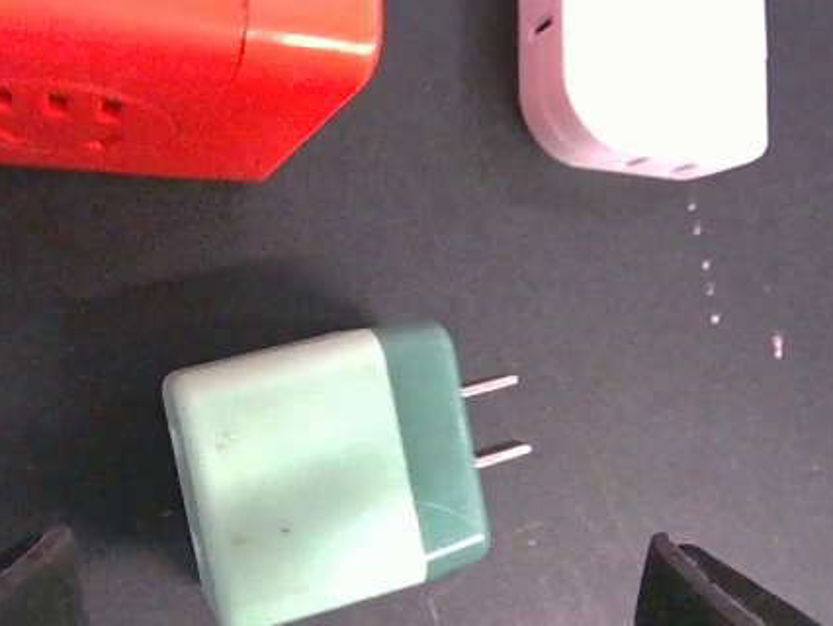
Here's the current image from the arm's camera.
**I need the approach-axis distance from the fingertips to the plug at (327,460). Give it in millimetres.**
around 23 millimetres

